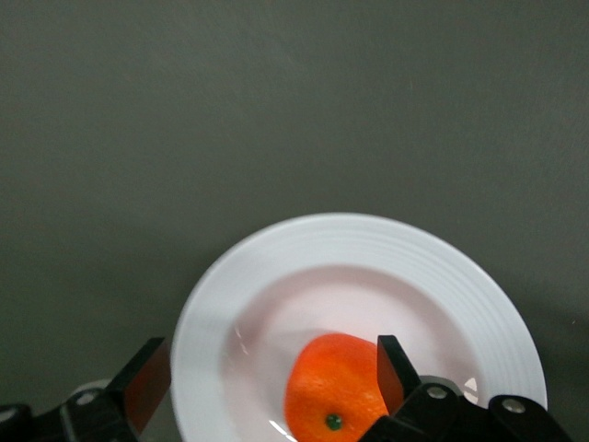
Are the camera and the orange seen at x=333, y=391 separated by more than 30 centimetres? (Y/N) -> N
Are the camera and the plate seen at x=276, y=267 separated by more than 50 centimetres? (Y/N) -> N
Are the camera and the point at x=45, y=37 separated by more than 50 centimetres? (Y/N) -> N
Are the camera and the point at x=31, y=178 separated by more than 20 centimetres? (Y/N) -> Y
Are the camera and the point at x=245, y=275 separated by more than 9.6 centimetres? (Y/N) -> Y
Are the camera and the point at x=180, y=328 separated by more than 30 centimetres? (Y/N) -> N
